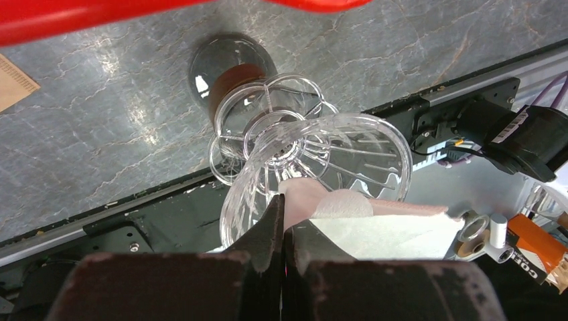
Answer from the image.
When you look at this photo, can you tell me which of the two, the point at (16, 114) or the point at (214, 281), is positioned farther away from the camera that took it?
The point at (16, 114) is deeper.
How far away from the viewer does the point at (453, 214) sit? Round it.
The point at (453, 214) sits about 63 cm away.
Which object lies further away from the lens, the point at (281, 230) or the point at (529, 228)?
Looks like the point at (529, 228).
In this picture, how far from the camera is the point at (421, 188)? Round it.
54 cm from the camera.
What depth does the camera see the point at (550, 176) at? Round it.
About 35 cm.
